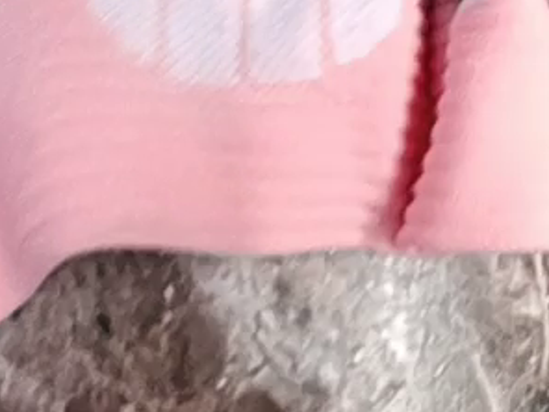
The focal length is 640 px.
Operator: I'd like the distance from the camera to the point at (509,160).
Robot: Approximately 0.100m.
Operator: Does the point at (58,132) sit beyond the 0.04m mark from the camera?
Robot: Yes.
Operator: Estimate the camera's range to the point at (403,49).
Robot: Approximately 0.112m.
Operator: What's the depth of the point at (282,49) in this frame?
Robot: Approximately 0.110m.
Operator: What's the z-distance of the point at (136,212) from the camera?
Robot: Approximately 0.108m.
